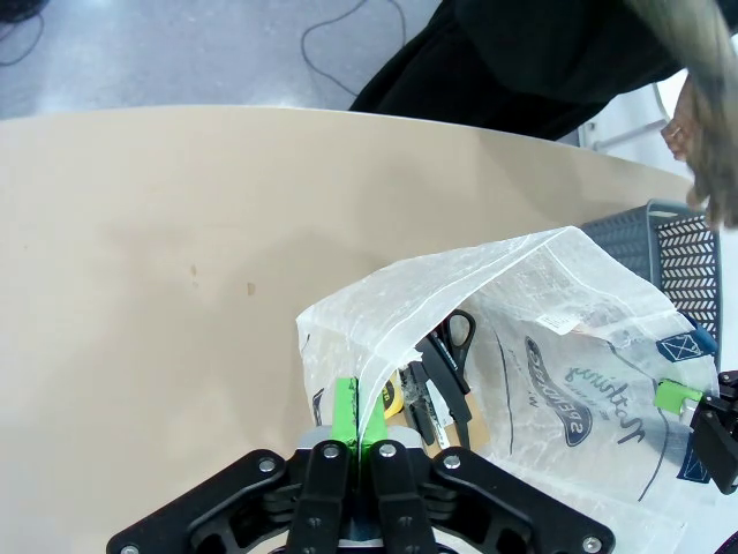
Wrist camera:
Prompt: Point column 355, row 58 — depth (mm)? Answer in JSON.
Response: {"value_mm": 1401}

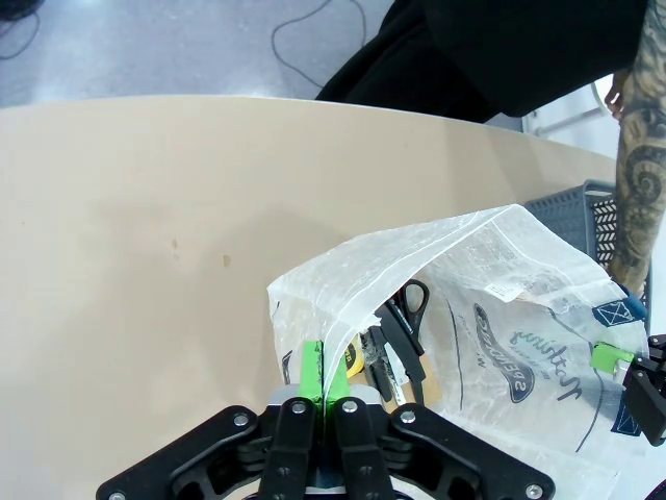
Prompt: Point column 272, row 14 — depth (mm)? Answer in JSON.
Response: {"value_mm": 1346}

